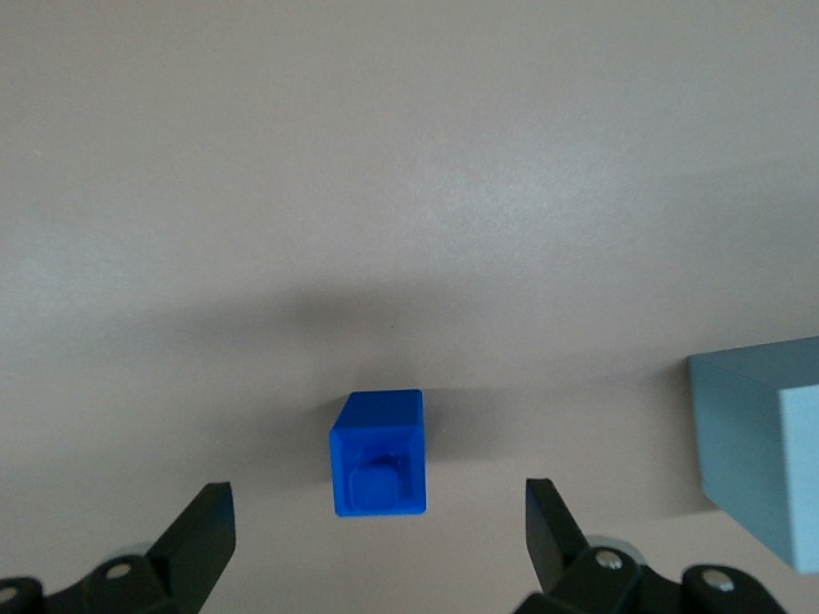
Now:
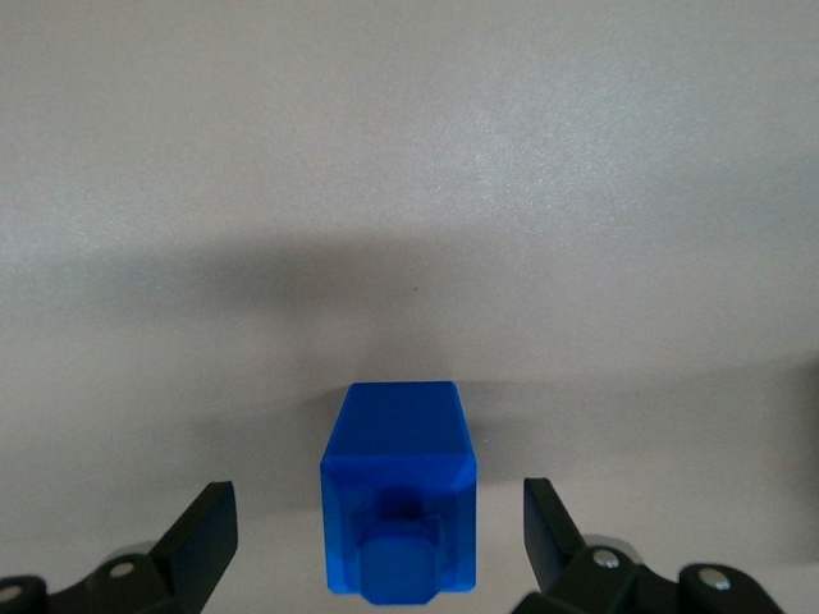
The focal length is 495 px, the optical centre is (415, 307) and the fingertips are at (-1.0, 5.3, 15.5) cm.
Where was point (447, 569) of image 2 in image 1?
[406, 497]
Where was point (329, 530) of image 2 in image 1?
[335, 470]
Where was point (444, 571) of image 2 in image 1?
[404, 498]
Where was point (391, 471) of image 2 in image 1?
[372, 436]
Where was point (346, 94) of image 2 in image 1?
[335, 170]
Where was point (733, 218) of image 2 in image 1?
[619, 259]
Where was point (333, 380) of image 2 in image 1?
[336, 391]
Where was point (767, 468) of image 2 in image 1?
[641, 447]
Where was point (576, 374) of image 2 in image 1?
[504, 382]
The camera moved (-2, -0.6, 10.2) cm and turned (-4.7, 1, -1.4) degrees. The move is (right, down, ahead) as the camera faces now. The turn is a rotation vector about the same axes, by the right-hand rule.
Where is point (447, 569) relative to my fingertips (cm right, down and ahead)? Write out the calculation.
Match in image 1: (406, 497)
Lens distortion: small
Corrected for the turn = (406, 497) rotated by (4.7, -1, 1.4) degrees = (394, 451)
Disparity in y = 451 - 569 = -118 px
Pixels from centre = 451 - 307 = 144 px
Depth = (focal length · move down - pixels from centre · move ahead) / disparity = (495 · (-0.6) - 144 · 10.2) / (-118) = (-297 - 1468.8) / (-118) = -1765.8 / (-118) = 15.0 cm
Right of the camera = (x - centre x) · depth / focal length = (447 - 415) · 15.0 / 495 = 1.0 cm
Down from the camera = (y - centre y) · depth / focal length = (569 - 307) · 15.0 / 495 = 7.9 cm
Offset = (right, down, depth) - fingertips = (1.0, 7.9, 15.0) - (-1.0, 5.3, 15.5) = (2.0, 2.6, -0.5) cm
Between the fingers? no
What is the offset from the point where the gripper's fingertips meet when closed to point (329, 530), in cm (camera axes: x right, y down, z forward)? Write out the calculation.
Match in image 1: (335, 470)
Lens distortion: small
Corrected for the turn = (335, 470) rotated by (4.7, -1, 1.4) degrees = (325, 424)
Disparity in y = 424 - 530 = -106 px
Pixels from centre = 424 - 307 = 117 px
Depth = (focal length · move down - pixels from centre · move ahead) / disparity = (495 · (-0.6) - 117 · 10.2) / (-106) = (-297 - 1193.4) / (-106) = -1490.4 / (-106) = 14.1 cm
Right of the camera = (x - centre x) · depth / focal length = (329 - 415) · 14.1 / 495 = -2.4 cm
Down from the camera = (y - centre y) · depth / focal length = (530 - 307) · 14.1 / 495 = 6.4 cm
Offset = (right, down, depth) - fingertips = (-2.4, 6.4, 14.1) - (-1.0, 5.3, 15.5) = (-1.4, 1.1, -1.4) cm
Between the fingers? yes
